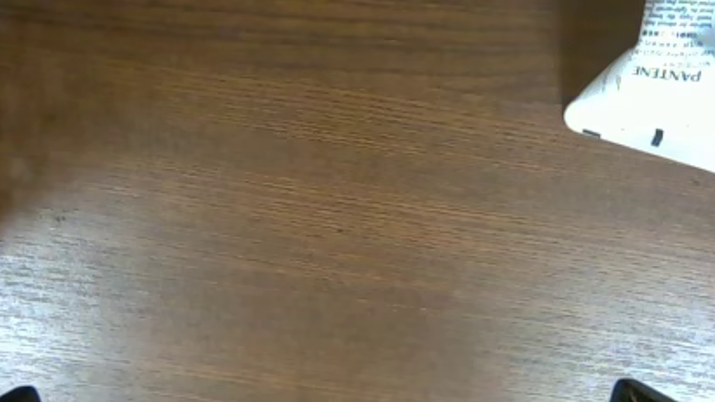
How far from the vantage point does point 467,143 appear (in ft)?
0.866

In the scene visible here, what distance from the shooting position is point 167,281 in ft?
0.958

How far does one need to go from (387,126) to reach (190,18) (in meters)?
0.101

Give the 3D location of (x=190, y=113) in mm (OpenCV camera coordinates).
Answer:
(-79, -41, 265)

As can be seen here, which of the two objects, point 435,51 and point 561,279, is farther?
point 561,279

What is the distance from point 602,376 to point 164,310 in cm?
23.3

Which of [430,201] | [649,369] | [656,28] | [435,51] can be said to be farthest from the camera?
[649,369]

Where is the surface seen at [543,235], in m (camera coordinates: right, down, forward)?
(0.089, 0.017, 0.275)

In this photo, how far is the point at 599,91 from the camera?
0.753ft

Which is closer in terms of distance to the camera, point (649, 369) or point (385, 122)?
point (385, 122)

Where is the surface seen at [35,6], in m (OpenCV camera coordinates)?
(-0.148, -0.090, 0.254)

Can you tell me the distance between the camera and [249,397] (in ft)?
1.021

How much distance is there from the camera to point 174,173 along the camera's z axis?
275mm

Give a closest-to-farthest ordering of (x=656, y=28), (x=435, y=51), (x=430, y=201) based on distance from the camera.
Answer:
(x=656, y=28)
(x=435, y=51)
(x=430, y=201)

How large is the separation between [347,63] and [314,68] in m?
0.015

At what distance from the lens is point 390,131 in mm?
264

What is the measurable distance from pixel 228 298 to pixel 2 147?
0.449ft

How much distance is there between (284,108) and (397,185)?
64 mm

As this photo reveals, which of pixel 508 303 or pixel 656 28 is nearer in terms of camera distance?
pixel 656 28

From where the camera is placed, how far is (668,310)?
0.283 metres

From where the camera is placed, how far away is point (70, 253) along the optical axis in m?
0.290

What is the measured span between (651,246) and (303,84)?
181 millimetres

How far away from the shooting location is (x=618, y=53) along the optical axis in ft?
0.818
